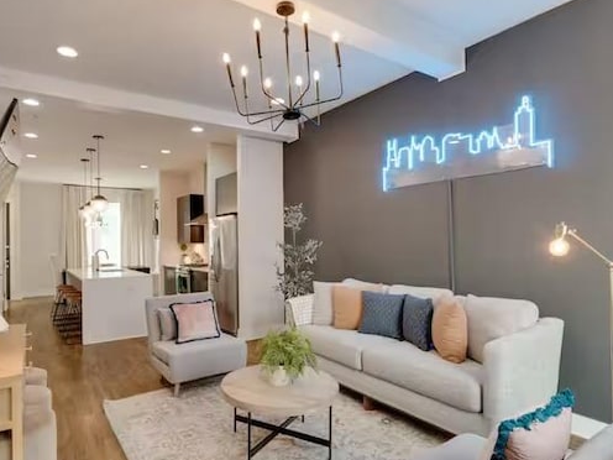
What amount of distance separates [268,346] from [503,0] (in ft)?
9.84

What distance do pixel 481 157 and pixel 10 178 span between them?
3.56 m

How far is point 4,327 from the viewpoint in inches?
69.2

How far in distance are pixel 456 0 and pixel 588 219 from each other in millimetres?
1849

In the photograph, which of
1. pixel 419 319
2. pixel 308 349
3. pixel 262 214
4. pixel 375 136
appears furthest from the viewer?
pixel 262 214

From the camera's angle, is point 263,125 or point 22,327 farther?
point 263,125

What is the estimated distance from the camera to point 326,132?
5.33m

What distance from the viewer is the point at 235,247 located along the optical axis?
538 centimetres

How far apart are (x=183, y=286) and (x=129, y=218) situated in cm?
411

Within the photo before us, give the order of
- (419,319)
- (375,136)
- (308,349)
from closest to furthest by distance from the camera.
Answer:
(308,349) → (419,319) → (375,136)

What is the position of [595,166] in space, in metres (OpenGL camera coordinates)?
(2.02, 0.45, -2.98)

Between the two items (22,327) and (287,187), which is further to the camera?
(287,187)

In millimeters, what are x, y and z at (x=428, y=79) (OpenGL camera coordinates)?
(1185, 1476, -4042)

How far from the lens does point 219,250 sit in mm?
5703

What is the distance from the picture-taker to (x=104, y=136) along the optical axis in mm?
5542

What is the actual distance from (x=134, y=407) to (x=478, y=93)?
3.98 m

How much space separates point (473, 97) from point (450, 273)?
1.60 metres

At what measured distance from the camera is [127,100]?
4207 mm

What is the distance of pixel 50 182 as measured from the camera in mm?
9232

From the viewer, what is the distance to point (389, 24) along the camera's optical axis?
3071 mm

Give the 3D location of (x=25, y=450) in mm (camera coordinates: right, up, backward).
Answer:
(-1380, -1083, -1816)

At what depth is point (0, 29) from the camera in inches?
115

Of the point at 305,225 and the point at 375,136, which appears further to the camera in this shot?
the point at 305,225
